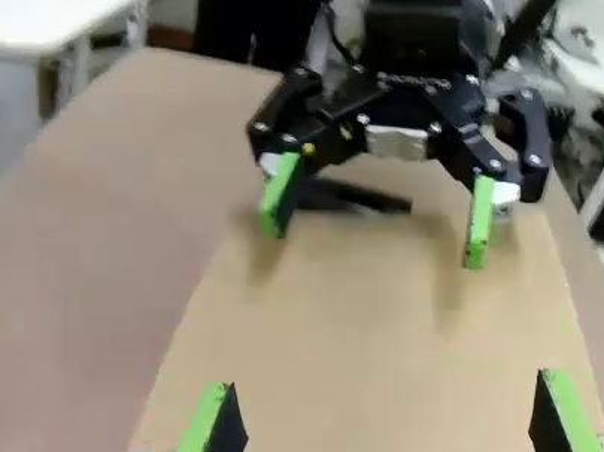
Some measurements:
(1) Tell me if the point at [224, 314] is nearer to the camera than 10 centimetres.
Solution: no
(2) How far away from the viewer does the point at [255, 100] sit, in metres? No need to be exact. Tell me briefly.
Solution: The point at [255, 100] is at a depth of 0.64 metres.
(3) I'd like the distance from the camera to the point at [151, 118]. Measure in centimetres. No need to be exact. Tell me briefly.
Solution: The camera is separated from the point at [151, 118] by 56 centimetres.
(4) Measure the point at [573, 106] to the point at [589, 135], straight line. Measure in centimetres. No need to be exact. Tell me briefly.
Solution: Measured in 3D, the distance from the point at [573, 106] to the point at [589, 135] is 73 centimetres.
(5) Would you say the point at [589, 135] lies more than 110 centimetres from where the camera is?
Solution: yes
